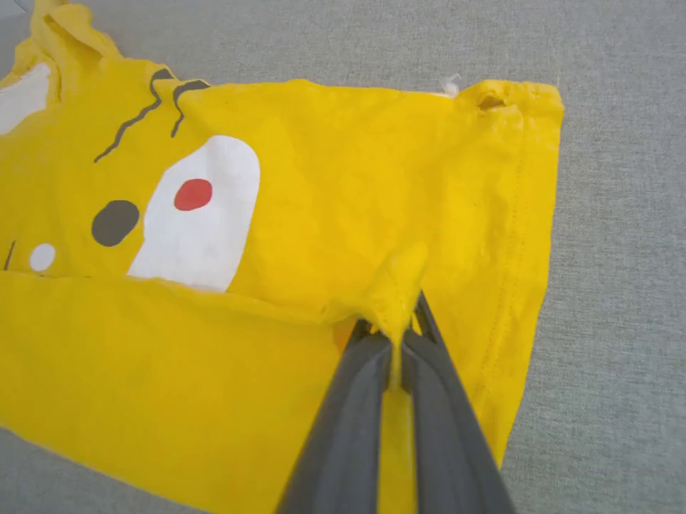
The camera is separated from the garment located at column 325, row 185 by 18 centimetres.
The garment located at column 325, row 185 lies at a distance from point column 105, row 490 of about 19 centimetres.
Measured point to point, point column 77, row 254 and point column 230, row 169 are 10 centimetres apart.
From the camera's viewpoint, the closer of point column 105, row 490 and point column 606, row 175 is point column 606, row 175.
